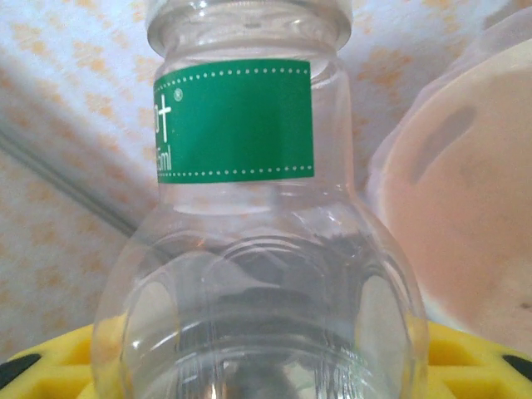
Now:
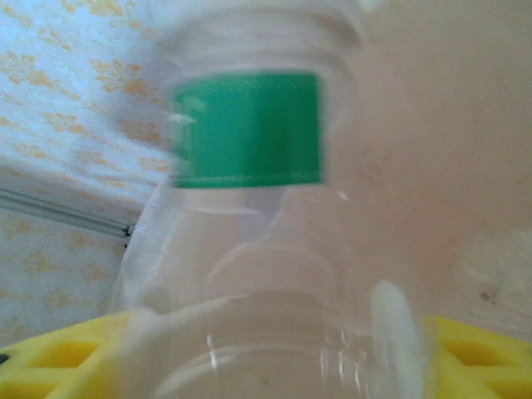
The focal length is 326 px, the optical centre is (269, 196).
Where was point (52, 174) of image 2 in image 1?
[150, 182]
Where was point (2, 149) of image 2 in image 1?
[132, 150]
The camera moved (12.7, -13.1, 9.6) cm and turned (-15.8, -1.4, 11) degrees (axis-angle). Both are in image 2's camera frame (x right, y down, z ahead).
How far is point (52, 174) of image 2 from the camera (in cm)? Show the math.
In image 1: (150, 182)
Lens distortion: small
Corrected for the turn = (150, 182) rotated by (15.8, 1.4, -11) degrees = (145, 113)
Shift in x = 145 - 52 = 93 px
Pixels from centre = 145 - 269 = -124 px
Depth = (focal length * move right - pixels from centre * move ahead) / shift = (326 * 12.7 - (-124) * 9.6) / 93 = (4140.2 - (-1190.4)) / 93 = 5330.6 / 93 = 57.3 cm
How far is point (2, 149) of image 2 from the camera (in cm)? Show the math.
In image 1: (132, 150)
Lens distortion: small
Corrected for the turn = (132, 150) rotated by (15.8, 1.4, -11) degrees = (117, 83)
Shift in x = 117 - 2 = 115 px
Pixels from centre = 117 - 269 = -152 px
Depth = (focal length * move right - pixels from centre * move ahead) / shift = (326 * 12.7 - (-152) * 9.6) / 115 = (4140.2 - (-1459.2)) / 115 = 5599.4 / 115 = 48.7 cm
